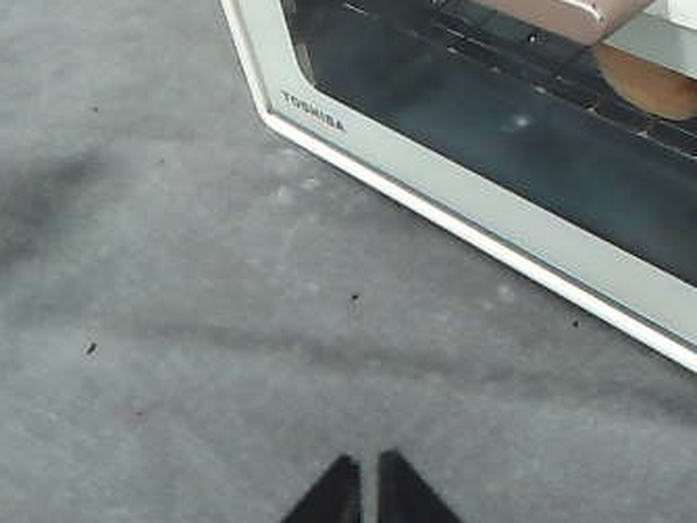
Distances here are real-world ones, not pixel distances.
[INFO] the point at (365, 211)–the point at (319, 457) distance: 13.4 cm
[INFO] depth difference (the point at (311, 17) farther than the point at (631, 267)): 8.0 cm
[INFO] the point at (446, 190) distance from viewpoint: 40.2 cm
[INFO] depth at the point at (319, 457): 38.1 cm
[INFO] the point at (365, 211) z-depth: 46.2 cm
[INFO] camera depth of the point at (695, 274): 31.8 cm
